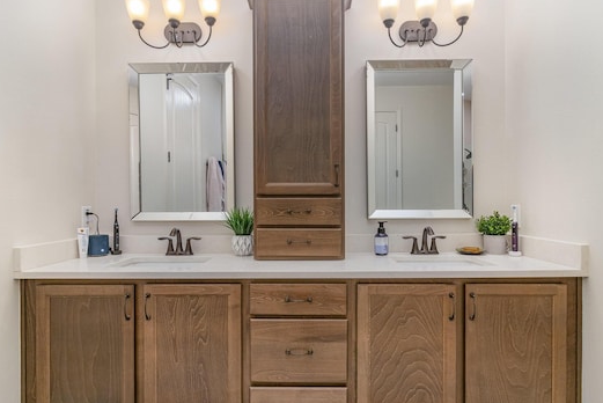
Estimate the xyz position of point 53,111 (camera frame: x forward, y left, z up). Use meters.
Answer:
(1.70, 1.21, 0.44)

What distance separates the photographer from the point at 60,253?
1.70 metres

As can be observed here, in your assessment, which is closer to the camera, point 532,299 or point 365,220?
point 532,299

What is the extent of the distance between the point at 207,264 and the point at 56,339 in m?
0.68

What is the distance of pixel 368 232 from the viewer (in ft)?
6.60

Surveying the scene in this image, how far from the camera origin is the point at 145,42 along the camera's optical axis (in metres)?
2.05

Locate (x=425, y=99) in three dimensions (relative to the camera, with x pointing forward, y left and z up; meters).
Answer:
(2.00, -0.72, 0.59)

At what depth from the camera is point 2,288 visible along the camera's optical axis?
1.39 metres

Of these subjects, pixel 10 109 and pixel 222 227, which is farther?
pixel 222 227

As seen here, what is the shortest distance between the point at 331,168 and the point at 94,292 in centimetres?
118

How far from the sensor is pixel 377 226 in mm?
2001

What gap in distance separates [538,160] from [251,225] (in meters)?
1.52

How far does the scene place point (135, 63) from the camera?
6.71 feet

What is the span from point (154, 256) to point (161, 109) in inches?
34.0

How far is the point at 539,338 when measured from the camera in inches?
54.7

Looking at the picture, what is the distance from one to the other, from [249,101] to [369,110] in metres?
0.71

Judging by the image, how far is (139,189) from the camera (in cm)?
204

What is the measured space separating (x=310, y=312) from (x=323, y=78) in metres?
1.10

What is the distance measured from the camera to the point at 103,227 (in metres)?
2.04

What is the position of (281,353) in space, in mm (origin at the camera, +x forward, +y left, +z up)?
(1411, 82, -634)
